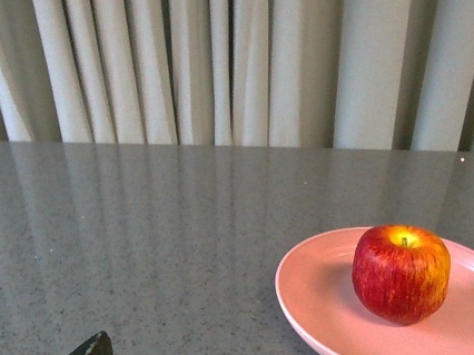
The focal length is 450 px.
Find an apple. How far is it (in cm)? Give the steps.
Position in the image: (402, 260)
Edges: (393, 322), (407, 226)
Apparent size = √((407 − 393)² + (322 − 226)²) = 97 px
True size ≈ 7.2 cm
Distance from the camera = focal length × true size ÷ apparent size = 450 × 7.2 ÷ 97 = 33.4 cm
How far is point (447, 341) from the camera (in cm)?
32.3
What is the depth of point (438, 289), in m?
0.311
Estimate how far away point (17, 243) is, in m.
0.447
